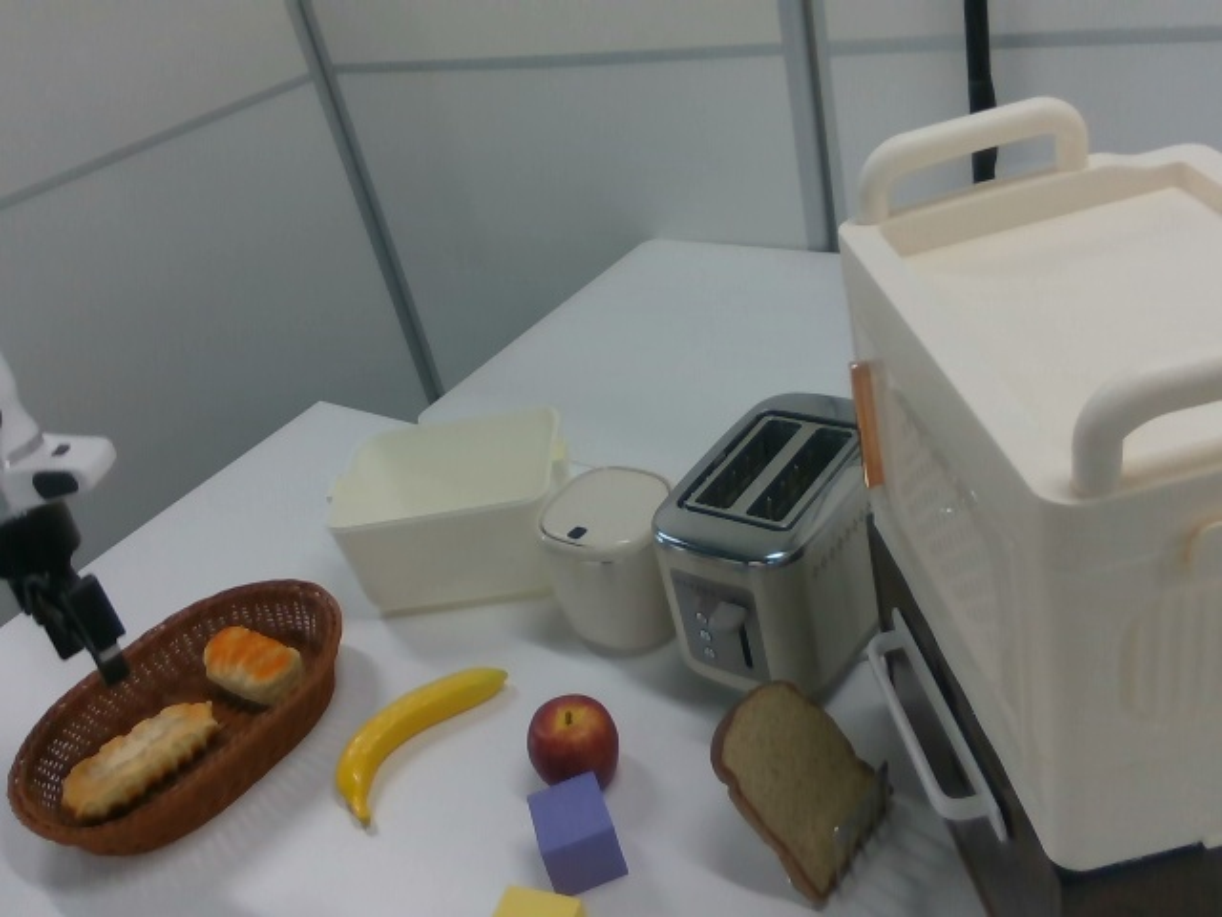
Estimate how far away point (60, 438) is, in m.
0.965
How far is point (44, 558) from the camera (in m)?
0.951
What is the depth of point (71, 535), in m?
0.972
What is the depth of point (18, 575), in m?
0.948
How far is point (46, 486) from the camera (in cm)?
92.2
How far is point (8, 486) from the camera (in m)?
0.913
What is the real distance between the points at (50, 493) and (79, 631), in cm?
12.5
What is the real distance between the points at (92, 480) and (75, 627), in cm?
13.4
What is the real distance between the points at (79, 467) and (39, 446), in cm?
4.9
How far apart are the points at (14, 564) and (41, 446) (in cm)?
9.9
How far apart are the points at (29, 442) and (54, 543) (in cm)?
8.7
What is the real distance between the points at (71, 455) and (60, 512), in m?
0.058
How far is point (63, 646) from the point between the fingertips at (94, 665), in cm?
4.5
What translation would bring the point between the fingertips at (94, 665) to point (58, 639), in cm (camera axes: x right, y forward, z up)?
-4.0, 1.6, 2.1
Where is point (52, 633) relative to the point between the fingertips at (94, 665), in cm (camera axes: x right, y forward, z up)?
-4.3, 1.2, 2.7
